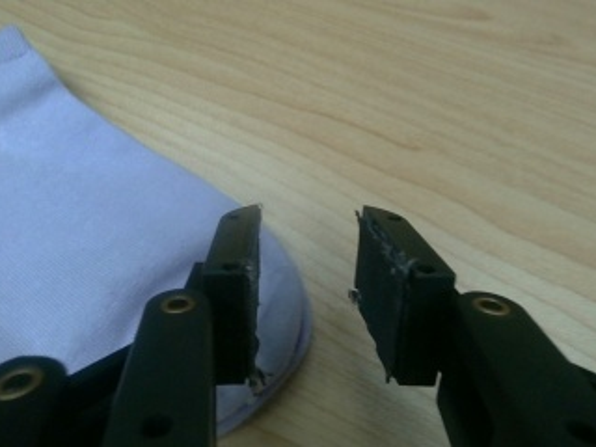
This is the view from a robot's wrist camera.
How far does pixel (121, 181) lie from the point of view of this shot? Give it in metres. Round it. 0.13
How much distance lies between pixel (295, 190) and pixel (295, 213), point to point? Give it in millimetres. 9
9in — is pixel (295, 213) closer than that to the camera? Yep
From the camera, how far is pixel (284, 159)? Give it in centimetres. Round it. 16
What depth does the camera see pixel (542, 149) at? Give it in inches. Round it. 7
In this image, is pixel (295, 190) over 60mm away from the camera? Yep
